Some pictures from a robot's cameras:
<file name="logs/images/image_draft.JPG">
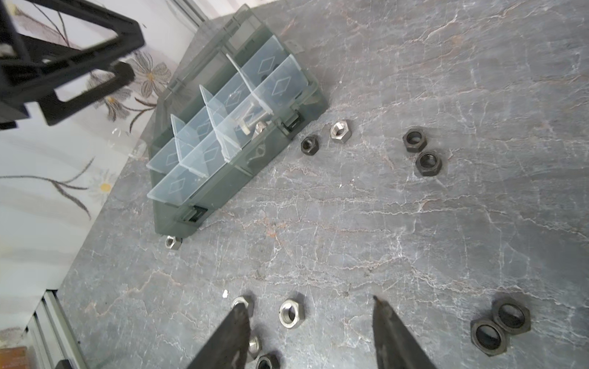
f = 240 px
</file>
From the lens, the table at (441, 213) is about 9 inches away.
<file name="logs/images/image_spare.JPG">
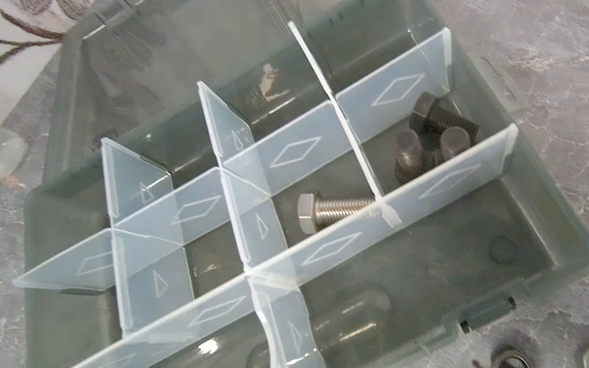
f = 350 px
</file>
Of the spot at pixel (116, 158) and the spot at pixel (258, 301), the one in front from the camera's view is the spot at pixel (258, 301).
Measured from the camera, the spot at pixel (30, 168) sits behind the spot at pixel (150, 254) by 6 inches.
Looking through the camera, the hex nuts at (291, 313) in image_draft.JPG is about 10 inches away.
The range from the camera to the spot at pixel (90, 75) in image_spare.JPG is 16 inches.
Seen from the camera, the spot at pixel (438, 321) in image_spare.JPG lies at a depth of 7 inches.
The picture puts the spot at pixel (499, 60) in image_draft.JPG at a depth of 9 inches.
